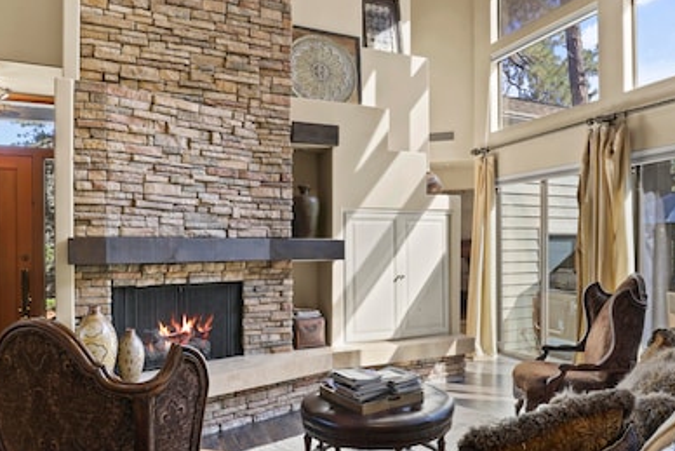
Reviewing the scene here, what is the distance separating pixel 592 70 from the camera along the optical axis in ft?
19.1

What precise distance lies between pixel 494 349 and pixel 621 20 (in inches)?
161

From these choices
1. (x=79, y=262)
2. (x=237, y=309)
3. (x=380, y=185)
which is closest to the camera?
(x=79, y=262)

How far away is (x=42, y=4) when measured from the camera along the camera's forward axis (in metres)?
4.81

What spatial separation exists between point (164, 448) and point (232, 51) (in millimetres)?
3981

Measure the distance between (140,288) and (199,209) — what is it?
0.78 m

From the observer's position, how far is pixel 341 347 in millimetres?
5597

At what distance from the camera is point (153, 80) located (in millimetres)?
4784

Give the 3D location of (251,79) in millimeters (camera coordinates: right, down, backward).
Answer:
(-748, -1299, -5218)

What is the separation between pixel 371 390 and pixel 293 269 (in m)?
2.88

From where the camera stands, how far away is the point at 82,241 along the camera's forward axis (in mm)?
4231

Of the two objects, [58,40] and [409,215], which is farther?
[409,215]

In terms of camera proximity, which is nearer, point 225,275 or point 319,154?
point 225,275

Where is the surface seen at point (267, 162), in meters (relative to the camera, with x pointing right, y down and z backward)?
(-0.62, -0.56, -5.23)

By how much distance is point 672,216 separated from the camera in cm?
493

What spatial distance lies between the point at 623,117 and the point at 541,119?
1.31 metres

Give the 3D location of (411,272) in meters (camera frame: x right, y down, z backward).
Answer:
(0.83, 0.52, -6.14)

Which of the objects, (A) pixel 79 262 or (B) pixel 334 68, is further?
(B) pixel 334 68

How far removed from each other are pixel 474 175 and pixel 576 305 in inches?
96.6

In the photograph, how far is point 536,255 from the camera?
6811 millimetres

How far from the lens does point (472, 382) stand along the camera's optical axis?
5.84 meters

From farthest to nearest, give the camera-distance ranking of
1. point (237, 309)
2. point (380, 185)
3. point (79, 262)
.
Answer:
point (380, 185)
point (237, 309)
point (79, 262)

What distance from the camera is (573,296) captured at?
6177mm
